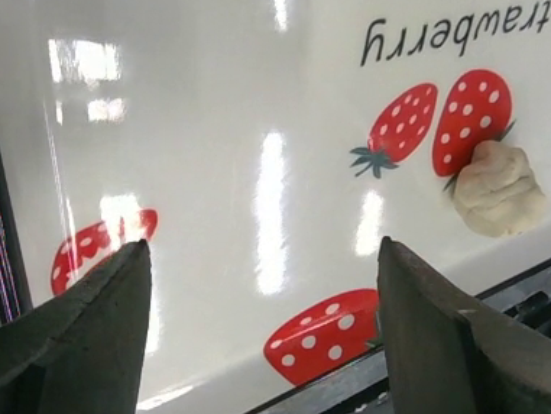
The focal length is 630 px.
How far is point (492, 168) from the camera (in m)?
0.26
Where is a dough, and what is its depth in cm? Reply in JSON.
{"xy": [499, 197], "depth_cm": 26.3}
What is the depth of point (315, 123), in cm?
21.4
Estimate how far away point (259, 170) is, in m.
0.21
